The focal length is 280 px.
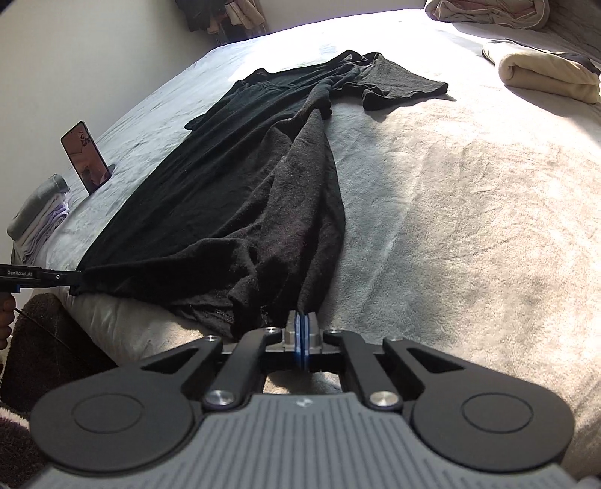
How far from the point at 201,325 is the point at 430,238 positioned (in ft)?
0.540

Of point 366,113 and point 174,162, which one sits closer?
point 366,113

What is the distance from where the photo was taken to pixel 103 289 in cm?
23.9

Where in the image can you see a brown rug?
(45, 346)

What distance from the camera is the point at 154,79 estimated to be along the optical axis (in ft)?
5.698

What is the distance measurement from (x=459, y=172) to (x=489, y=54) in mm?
349

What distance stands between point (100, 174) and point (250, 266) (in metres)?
0.570

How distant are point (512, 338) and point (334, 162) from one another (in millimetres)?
207

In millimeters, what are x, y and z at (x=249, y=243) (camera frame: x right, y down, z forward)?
(-38, -5, 198)

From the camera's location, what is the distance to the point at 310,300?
15.4cm

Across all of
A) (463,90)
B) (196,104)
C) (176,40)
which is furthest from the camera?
(176,40)

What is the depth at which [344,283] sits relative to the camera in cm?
17.1

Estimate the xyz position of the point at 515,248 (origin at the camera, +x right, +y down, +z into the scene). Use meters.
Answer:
(0.136, -0.001, 0.140)

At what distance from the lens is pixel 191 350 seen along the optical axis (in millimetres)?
78

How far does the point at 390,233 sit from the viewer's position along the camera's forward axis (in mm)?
183

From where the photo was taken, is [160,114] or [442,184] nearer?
[442,184]

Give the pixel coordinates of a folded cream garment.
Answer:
(545,75)

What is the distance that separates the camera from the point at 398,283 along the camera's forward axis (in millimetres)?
159

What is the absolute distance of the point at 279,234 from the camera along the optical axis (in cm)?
17.8
